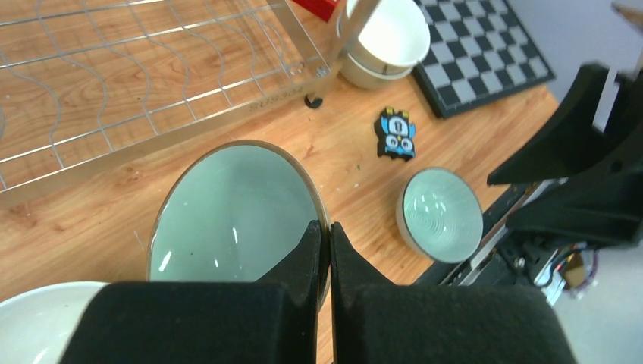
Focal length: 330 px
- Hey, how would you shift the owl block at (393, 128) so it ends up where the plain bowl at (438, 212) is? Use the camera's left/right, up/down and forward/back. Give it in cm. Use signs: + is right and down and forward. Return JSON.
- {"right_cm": 5.3, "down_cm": 11.1, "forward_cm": -2.2}
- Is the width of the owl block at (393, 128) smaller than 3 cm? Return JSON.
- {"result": false}
